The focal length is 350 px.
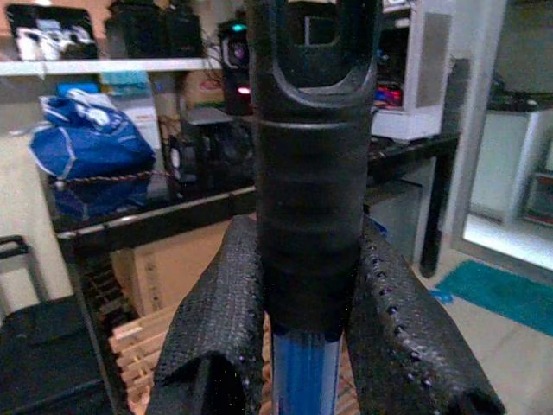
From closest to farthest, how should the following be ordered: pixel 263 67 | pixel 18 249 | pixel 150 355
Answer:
pixel 263 67 < pixel 150 355 < pixel 18 249

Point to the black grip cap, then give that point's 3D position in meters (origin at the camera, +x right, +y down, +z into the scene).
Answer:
(312, 156), at (0.007, -0.008, 0.064)

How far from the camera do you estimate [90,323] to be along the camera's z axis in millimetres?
746

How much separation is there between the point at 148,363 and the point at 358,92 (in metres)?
0.73

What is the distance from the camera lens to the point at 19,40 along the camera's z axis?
1140mm

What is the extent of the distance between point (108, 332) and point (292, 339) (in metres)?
0.85

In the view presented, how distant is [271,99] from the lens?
65mm

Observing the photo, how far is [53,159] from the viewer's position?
3.104ft

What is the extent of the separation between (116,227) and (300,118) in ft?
2.42

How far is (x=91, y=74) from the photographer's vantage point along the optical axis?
46.05 inches

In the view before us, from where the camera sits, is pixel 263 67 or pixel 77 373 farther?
pixel 77 373

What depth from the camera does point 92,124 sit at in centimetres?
103.3

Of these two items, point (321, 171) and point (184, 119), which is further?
point (184, 119)

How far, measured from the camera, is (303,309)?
80 millimetres

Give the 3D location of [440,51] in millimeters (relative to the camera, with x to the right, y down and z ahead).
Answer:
(540, -493, 1145)

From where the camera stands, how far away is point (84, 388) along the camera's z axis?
2.885ft

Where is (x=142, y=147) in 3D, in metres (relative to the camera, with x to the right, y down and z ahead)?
(-0.418, -0.168, 1.088)

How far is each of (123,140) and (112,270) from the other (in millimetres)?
428
